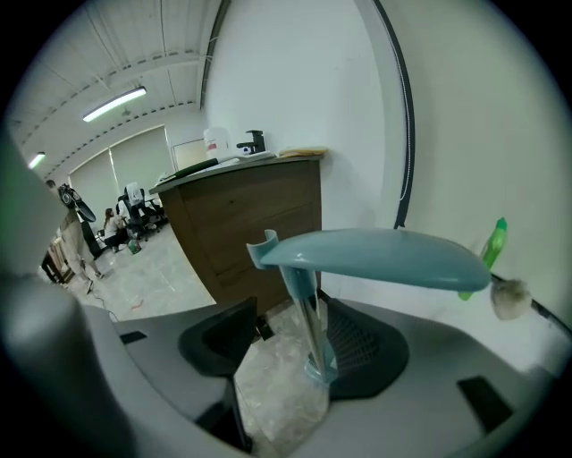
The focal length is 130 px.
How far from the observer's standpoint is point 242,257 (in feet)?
1.32

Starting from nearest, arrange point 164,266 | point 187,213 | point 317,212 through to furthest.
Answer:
point 187,213 < point 317,212 < point 164,266

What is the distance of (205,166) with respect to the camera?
309 mm

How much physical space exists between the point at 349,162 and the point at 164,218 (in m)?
4.36

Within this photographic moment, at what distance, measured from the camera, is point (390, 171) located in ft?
0.99

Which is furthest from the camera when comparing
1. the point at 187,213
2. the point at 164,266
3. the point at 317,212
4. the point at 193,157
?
the point at 193,157

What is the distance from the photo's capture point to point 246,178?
0.33 metres

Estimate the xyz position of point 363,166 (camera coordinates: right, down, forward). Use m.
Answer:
(0.206, -0.173, 0.318)

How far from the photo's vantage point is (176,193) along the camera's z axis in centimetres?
24.5

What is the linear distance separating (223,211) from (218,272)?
0.19m

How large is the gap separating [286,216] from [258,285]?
0.28 m

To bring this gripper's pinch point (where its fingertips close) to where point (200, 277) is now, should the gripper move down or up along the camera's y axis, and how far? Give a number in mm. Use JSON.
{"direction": "down", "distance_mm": 85}

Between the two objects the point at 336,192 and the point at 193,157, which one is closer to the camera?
the point at 336,192

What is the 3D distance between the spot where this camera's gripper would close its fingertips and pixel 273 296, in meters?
0.51

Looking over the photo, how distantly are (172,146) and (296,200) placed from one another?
4.09 meters

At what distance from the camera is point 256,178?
343 millimetres

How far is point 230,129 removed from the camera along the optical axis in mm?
1193

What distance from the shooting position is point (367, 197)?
342mm

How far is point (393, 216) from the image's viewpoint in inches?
18.39

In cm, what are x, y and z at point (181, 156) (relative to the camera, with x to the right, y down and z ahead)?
(-261.0, -183.1, 255.3)

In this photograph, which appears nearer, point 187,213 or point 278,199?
point 187,213

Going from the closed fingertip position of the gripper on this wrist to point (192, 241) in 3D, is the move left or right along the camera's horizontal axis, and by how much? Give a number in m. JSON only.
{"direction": "left", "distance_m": 0.236}

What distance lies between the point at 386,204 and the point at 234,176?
0.44 meters

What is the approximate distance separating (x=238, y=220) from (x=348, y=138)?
388 mm

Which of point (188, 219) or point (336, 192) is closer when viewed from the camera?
point (188, 219)

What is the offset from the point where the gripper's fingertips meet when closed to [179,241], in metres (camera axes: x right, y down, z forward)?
(-0.263, -0.024, 0.174)

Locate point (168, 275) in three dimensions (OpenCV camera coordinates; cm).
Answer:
(-129.5, 49.6, 113.2)
